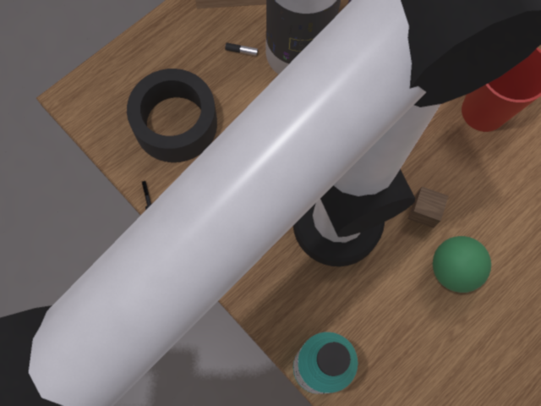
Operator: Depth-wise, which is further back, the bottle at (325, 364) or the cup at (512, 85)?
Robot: The cup is the more distant one.
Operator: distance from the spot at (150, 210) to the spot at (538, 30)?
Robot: Looks like 22.4 cm.
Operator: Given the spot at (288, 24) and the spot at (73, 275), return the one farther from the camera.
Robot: the spot at (73, 275)
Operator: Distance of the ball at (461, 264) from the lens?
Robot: Somewhere near 71.3 cm.
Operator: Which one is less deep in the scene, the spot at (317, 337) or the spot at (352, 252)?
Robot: The spot at (317, 337) is closer.
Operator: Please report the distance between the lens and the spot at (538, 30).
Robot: Around 32.5 cm.
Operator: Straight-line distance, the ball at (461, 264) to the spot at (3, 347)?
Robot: The distance is about 52.2 cm.
